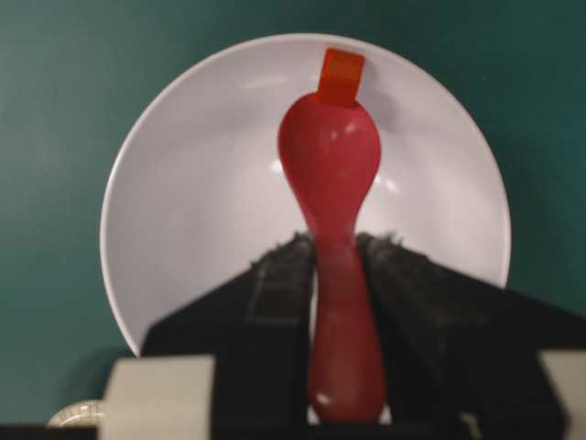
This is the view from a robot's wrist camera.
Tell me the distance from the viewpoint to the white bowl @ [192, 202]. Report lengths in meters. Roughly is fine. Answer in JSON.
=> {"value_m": 0.27}
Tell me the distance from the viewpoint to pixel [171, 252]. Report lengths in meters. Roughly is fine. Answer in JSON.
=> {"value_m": 0.26}
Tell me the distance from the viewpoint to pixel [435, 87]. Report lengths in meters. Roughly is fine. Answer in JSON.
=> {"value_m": 0.23}
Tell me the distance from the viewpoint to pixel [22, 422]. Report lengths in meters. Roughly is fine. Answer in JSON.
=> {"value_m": 0.30}
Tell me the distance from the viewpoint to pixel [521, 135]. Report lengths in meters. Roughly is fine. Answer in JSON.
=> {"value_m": 0.29}
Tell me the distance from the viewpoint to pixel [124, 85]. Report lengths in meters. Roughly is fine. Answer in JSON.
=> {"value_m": 0.30}
